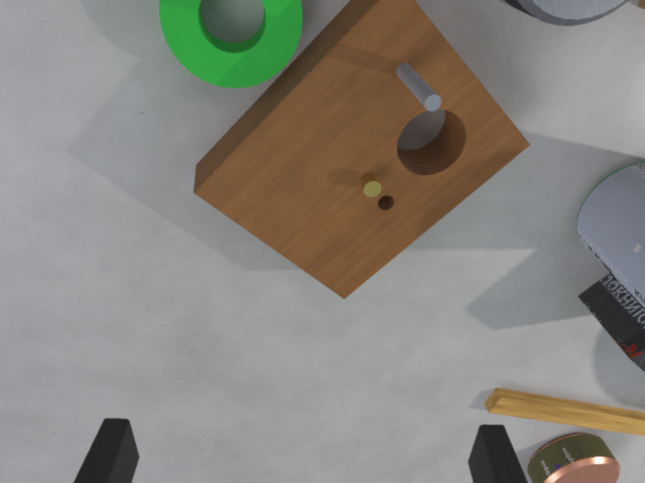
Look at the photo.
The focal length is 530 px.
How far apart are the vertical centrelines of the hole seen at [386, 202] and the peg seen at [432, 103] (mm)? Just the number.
76
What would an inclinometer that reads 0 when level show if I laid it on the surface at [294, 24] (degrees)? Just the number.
0
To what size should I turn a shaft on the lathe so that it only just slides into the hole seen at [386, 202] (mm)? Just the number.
10
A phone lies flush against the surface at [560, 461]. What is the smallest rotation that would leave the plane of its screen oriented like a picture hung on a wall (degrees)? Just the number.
1
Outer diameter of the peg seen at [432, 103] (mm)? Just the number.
7
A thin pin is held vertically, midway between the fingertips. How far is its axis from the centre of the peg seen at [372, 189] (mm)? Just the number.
61
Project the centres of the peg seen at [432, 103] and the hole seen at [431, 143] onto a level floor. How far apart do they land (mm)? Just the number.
45
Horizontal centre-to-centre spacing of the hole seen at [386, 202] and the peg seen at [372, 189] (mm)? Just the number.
19
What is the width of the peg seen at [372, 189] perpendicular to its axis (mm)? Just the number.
10
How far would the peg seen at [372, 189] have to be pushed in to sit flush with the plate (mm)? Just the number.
10
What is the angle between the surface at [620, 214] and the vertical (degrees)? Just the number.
0
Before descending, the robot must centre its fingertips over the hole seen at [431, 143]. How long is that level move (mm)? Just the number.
91
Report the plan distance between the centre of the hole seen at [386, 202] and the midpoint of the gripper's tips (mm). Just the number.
78
